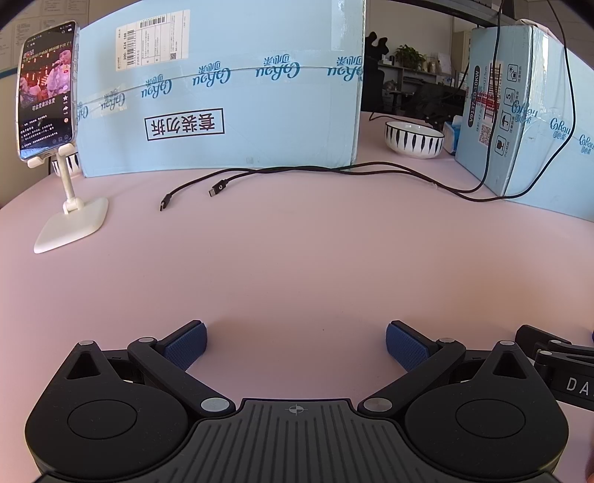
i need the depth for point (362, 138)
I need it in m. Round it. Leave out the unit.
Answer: 0.51
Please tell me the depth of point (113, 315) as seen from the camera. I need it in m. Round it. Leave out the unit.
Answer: 0.15
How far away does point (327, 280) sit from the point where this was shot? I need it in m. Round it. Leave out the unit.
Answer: 0.19
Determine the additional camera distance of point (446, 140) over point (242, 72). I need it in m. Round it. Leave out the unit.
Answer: 0.23
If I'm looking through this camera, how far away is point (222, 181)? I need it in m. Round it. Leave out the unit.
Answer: 0.30
